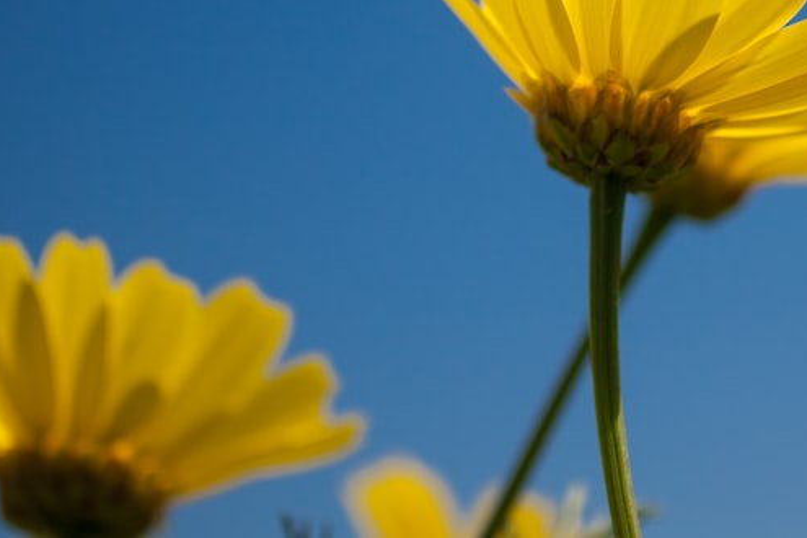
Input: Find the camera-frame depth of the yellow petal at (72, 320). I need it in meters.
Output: 0.230 meters
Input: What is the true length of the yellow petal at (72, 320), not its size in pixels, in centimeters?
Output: 2.0 centimeters
